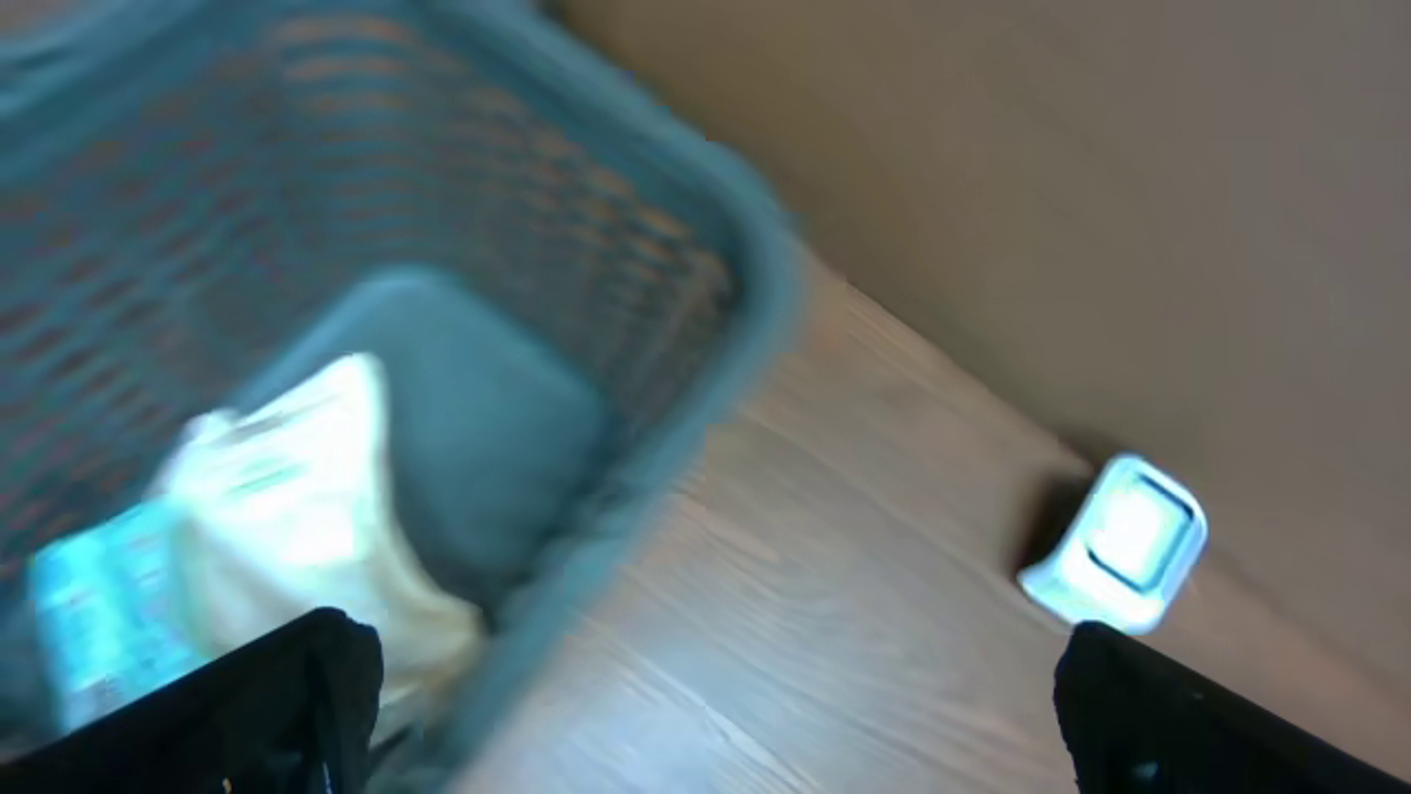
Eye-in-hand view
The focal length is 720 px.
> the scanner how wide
About 14.1 centimetres.
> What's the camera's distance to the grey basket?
About 42.3 centimetres.
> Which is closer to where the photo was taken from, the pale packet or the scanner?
The pale packet.
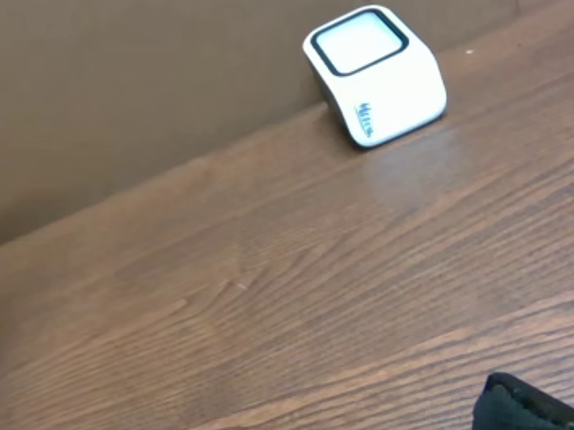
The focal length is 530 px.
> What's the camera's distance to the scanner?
About 46.0 centimetres.
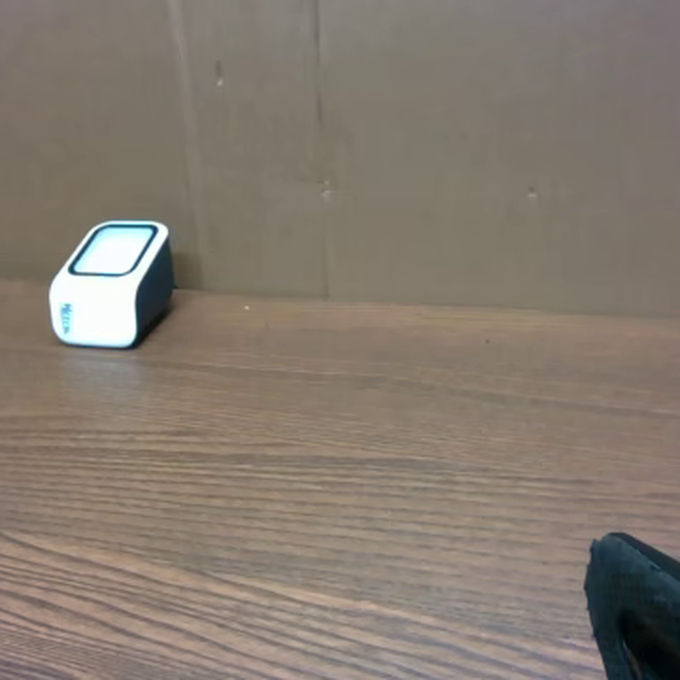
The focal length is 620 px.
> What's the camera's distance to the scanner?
About 55.7 centimetres.
